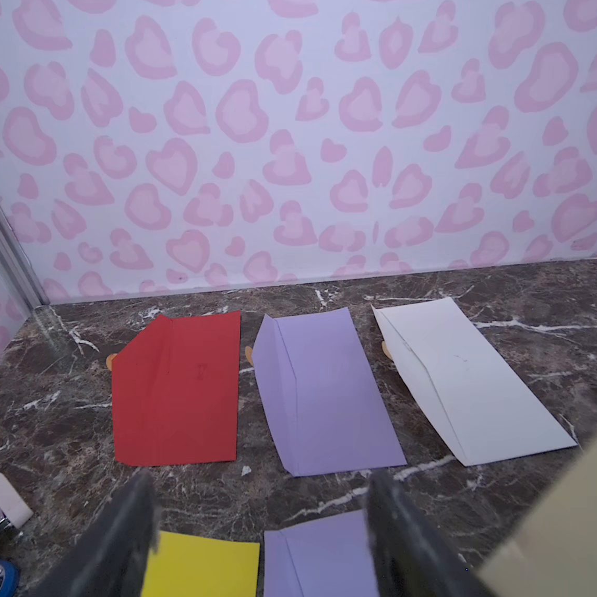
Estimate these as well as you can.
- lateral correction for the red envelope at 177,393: left
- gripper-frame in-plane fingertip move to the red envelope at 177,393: 9.9 cm left; 21.0 cm down
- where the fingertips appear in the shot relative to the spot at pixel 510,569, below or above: above
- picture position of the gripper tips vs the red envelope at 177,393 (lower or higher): lower
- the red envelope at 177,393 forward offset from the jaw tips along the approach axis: 26.7 cm
